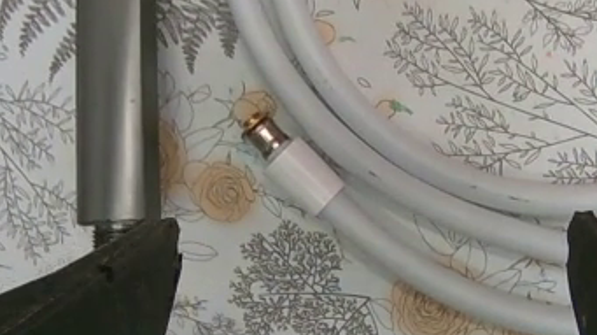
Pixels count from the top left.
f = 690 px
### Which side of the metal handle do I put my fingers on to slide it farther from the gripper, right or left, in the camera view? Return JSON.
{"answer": "right"}

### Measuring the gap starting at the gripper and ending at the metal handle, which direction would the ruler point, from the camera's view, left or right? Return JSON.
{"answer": "left"}

